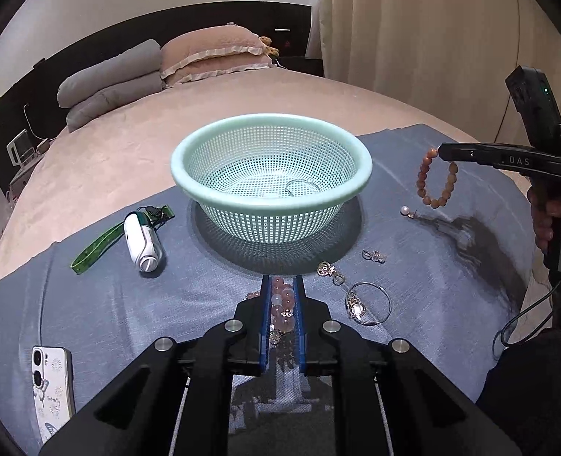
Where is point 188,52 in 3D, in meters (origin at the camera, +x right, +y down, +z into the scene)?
(-0.517, -0.978, 0.906)

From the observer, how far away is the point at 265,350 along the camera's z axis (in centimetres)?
7.1

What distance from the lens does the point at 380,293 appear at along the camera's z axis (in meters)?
0.192

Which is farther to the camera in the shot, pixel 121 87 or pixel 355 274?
pixel 121 87

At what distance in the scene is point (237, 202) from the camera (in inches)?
6.07

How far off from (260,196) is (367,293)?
0.167 metres

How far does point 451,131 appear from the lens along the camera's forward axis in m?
0.524

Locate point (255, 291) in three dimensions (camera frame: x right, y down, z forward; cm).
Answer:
(-2.3, 5.7, 19.8)

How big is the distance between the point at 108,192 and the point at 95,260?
15.1 centimetres

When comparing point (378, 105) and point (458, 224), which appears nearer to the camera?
point (458, 224)

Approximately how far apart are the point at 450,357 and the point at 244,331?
202mm

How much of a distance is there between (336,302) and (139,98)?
1.277 metres

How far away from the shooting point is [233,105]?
0.562m

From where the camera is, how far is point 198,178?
0.247 m

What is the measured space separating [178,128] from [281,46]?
62.85 inches

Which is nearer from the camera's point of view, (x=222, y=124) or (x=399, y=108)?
(x=222, y=124)

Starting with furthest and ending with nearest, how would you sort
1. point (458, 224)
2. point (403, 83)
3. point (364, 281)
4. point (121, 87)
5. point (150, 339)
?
point (403, 83)
point (121, 87)
point (458, 224)
point (364, 281)
point (150, 339)

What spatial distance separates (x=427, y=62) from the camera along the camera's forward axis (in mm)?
795

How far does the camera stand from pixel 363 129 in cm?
44.2

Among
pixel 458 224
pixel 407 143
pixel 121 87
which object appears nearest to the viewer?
pixel 458 224

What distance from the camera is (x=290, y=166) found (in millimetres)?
321

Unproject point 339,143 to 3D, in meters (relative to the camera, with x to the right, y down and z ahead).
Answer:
(0.072, -0.104, 0.260)

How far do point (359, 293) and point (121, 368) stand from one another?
0.760 ft
